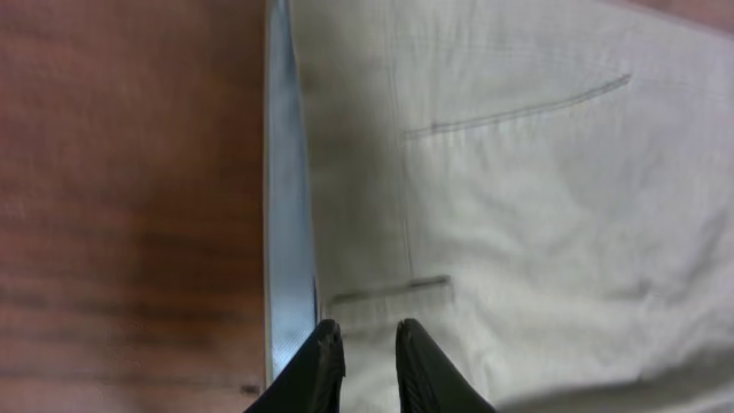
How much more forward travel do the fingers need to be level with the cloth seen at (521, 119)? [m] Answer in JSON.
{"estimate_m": 0.105}
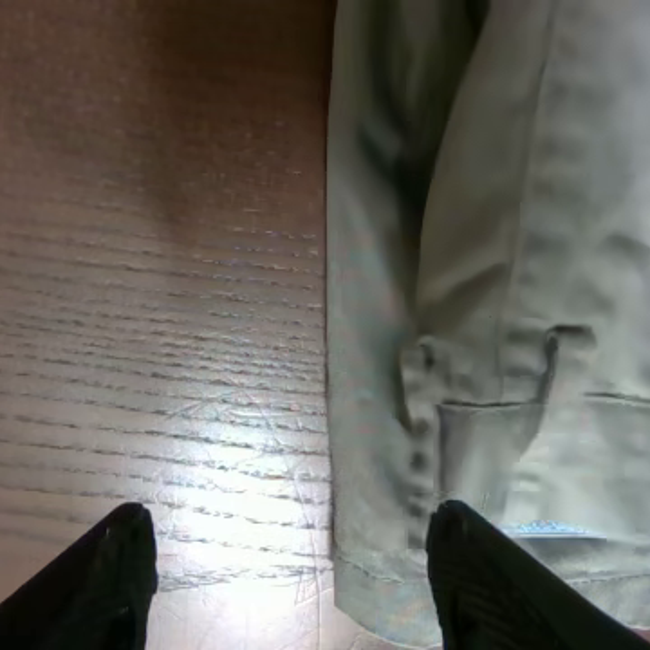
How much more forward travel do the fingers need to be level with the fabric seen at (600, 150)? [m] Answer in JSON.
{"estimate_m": 0.077}
